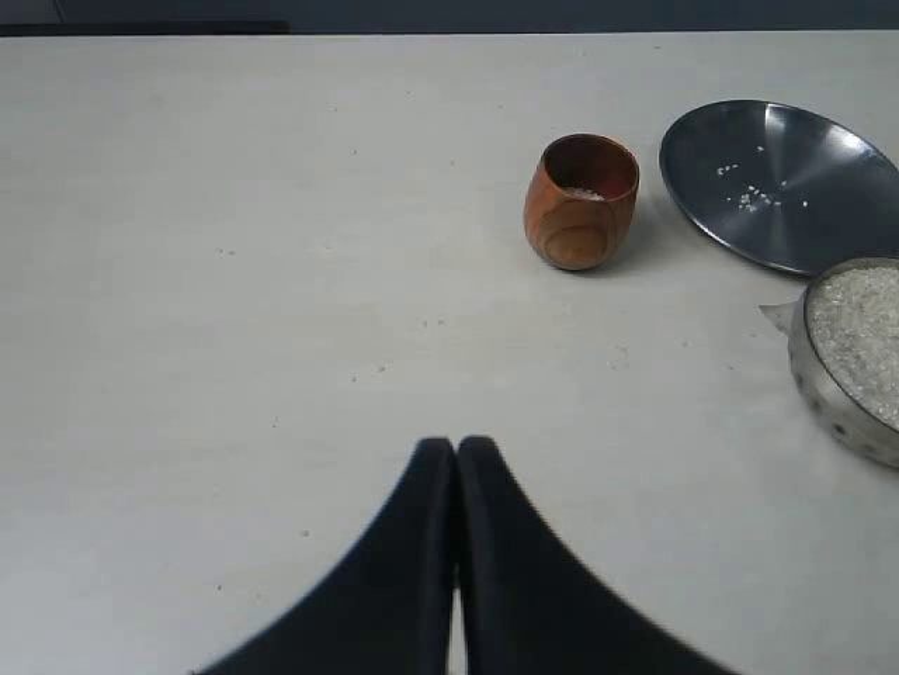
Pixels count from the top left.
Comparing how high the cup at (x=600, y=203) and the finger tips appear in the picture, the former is higher.
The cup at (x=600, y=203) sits 34.7 cm from the gripper's fingertips.
